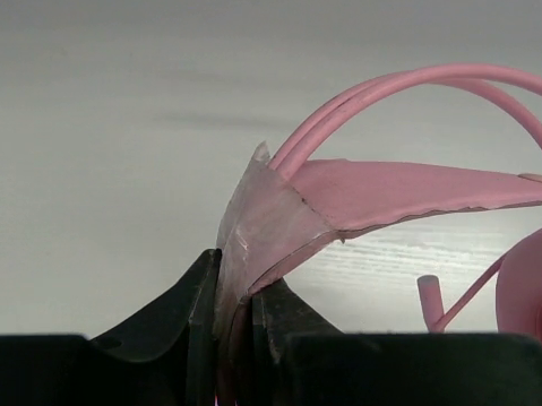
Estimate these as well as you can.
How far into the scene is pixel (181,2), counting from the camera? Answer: Looking through the camera, pixel (181,2) is about 0.476 m away.
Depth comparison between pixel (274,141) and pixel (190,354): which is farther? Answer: Comparing pixel (274,141) with pixel (190,354), the object at greater depth is pixel (274,141).
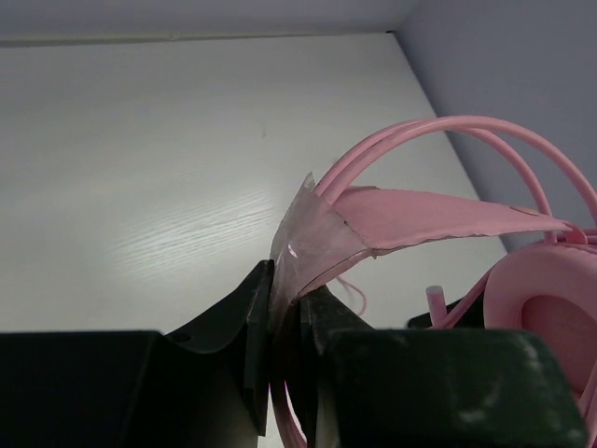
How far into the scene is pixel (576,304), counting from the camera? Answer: Looking through the camera, pixel (576,304) is about 0.174 m away.
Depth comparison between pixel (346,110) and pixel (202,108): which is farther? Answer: Comparing pixel (346,110) with pixel (202,108), the object at greater depth is pixel (346,110).
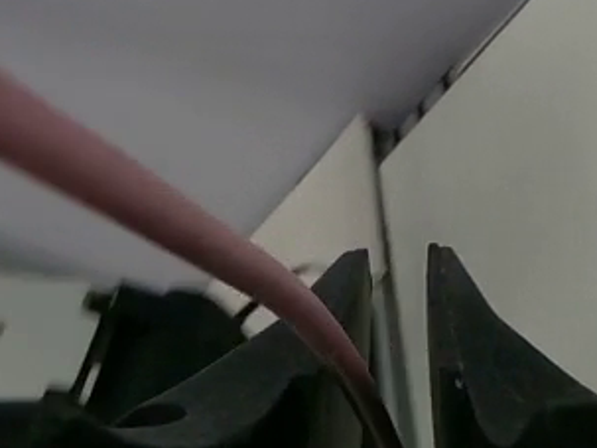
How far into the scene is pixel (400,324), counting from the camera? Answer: Looking through the camera, pixel (400,324) is about 0.433 m away.
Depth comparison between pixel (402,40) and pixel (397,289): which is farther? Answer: Comparing pixel (402,40) with pixel (397,289), the object at greater depth is pixel (402,40).
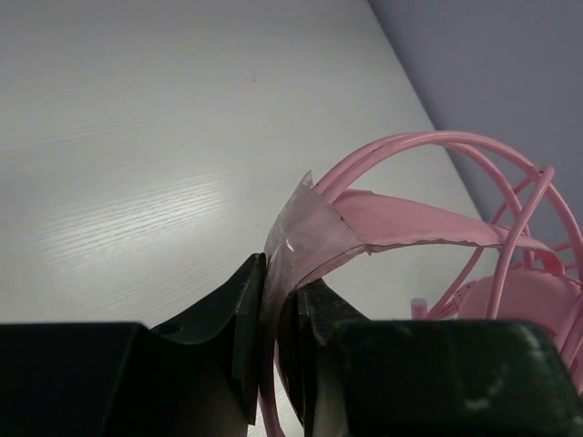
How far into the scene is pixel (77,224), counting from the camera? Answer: Looking through the camera, pixel (77,224) is about 0.336 m away.
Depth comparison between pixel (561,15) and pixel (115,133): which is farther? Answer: Comparing pixel (561,15) with pixel (115,133), the object at greater depth is pixel (561,15).
